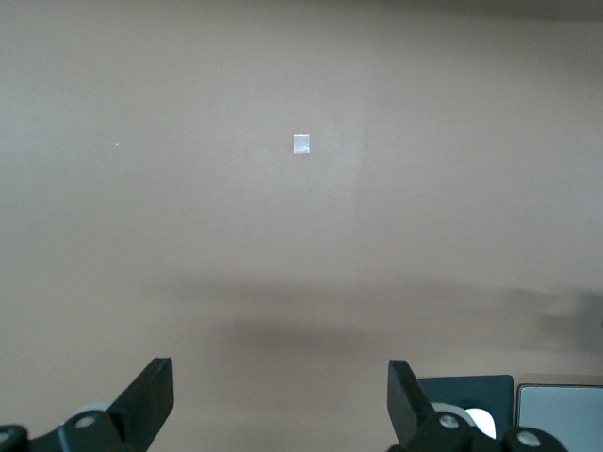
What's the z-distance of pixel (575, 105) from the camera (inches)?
21.6 inches or so.
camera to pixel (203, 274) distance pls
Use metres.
The camera is 0.562 metres from pixel (203, 274).
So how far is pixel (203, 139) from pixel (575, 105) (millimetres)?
Around 565 millimetres, point to point.
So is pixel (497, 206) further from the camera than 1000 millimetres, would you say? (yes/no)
No.
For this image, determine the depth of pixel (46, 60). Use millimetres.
539 millimetres or so.
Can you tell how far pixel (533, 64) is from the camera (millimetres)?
Approximately 543 millimetres.
